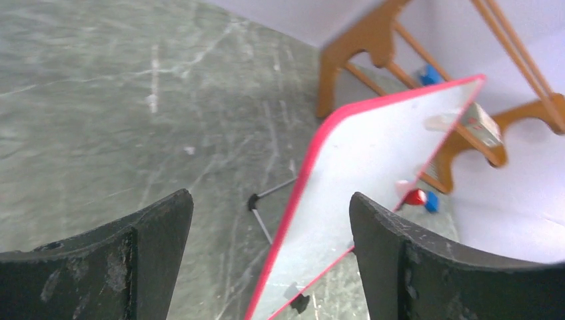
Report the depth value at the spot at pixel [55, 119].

30.1 cm

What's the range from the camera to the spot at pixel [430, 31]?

66.1 cm

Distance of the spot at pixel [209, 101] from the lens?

42.8 cm

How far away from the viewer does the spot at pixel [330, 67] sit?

59.4 cm

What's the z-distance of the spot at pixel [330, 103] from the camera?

55.7 cm

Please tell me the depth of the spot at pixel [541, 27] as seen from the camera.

70.4 cm

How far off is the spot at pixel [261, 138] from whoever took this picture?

46.8 cm

